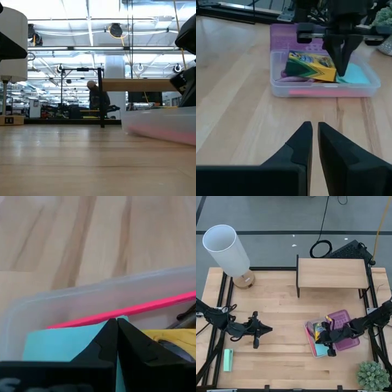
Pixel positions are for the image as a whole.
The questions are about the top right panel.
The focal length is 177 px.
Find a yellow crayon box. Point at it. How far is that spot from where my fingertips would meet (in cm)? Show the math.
Where the fingertips would meet: pixel (316, 130), depth ~ 11.0 cm
Yellow crayon box: pixel (311, 66), depth ~ 34.2 cm
Ahead = object depth - fingertip depth = 34.2 - 11.0 = 23.2 cm
Right of the fingertips ~ 1.3 cm
Down from the fingertips ~ -8.4 cm
Total distance = sqrt(ahead**2 + right**2 + down**2) = sqrt(23.2**2 + 1.3**2 + (-8.4)**2) = 24.7 cm
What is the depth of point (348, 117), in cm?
30.9
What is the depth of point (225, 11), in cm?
60.9
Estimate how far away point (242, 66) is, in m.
0.39
